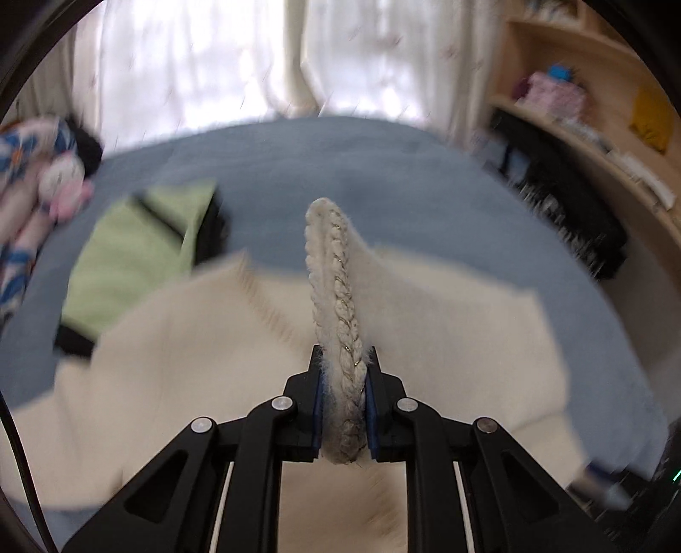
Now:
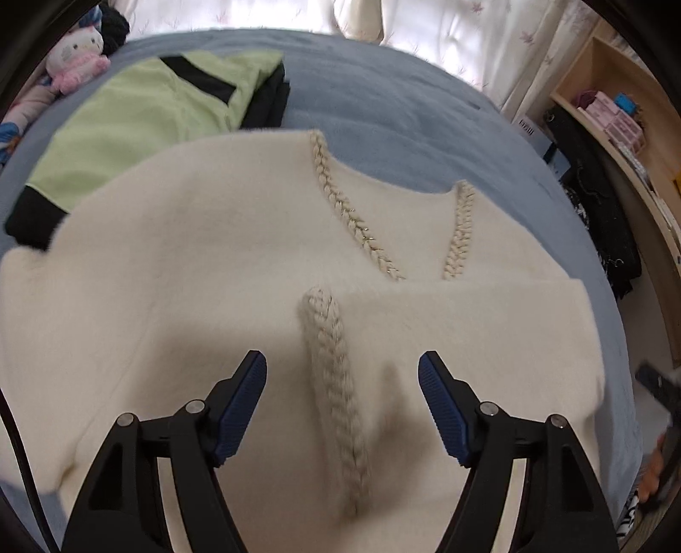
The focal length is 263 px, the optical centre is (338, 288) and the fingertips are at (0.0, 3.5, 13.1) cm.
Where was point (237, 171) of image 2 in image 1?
[192, 308]
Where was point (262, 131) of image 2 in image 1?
[203, 273]
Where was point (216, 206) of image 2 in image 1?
[183, 333]
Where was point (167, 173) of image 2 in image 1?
[152, 313]
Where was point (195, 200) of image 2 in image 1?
[172, 330]
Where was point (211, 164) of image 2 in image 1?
[176, 305]
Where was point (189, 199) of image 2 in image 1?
[168, 329]
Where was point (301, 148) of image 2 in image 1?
[231, 279]
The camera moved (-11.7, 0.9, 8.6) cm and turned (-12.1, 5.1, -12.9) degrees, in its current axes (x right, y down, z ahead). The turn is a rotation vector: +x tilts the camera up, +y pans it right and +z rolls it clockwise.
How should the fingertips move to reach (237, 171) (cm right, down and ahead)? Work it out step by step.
In image 1: (192, 308)
Lens distortion: too large to triangulate
Depth ~ 15.9 cm
Right of the camera ~ -7.0 cm
Down from the camera ~ -8.1 cm
From the fingertips = (right, down, depth) - fingertips = (-7.0, -8.1, 15.9) - (0.0, 3.5, 13.1) = (-7.0, -11.6, 2.8) cm
Would the fingertips close on that exact spot? no
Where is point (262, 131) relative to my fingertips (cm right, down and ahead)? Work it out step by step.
In image 1: (203, 273)
Lens distortion: too large to triangulate
Depth ~ 17.7 cm
Right of the camera ~ -6.1 cm
Down from the camera ~ -12.6 cm
From the fingertips = (right, down, depth) - fingertips = (-6.1, -12.6, 17.7) - (0.0, 3.5, 13.1) = (-6.1, -16.1, 4.6) cm
Would the fingertips close on that exact spot? no
